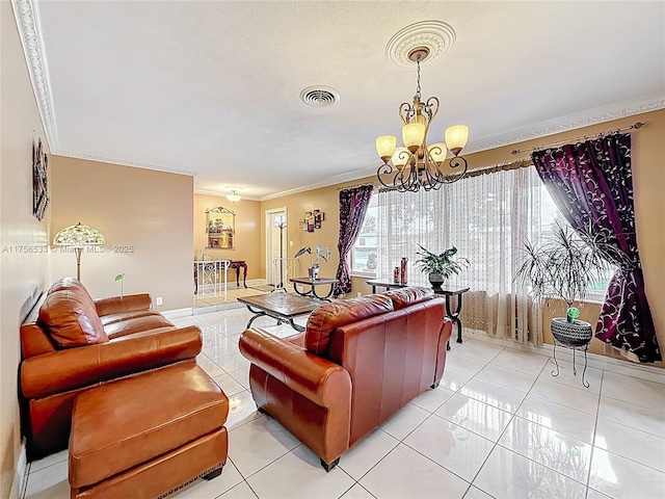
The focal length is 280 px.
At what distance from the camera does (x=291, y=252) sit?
6.93 meters

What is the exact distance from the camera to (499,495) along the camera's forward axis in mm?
1441

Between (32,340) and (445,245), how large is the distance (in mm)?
4092

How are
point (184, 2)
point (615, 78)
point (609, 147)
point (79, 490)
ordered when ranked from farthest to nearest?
point (609, 147) > point (615, 78) > point (184, 2) > point (79, 490)

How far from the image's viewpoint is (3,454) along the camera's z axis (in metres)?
1.16

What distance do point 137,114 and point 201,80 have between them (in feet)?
3.60

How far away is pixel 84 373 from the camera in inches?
63.2

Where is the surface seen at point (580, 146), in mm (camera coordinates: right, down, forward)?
(2556, -1066, 2908)

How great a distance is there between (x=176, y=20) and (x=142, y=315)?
8.64 feet

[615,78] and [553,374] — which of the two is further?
[553,374]

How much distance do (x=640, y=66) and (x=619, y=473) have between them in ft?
9.14

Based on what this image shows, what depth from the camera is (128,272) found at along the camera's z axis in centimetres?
443

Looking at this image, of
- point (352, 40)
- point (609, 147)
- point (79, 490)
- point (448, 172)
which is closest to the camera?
point (79, 490)

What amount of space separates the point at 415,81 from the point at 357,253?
11.3ft

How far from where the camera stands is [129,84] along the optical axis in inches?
91.1

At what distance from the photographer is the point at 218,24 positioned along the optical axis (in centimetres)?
169

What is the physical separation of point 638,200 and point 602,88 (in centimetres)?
109

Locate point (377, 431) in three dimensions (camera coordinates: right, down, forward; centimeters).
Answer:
(31, 125, 194)

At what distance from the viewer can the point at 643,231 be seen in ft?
8.61

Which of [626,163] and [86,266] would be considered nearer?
[626,163]

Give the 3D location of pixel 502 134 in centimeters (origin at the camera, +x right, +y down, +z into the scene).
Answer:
(204, -138, 339)

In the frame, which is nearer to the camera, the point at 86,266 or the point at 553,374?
the point at 553,374

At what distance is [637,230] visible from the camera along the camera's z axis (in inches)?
104
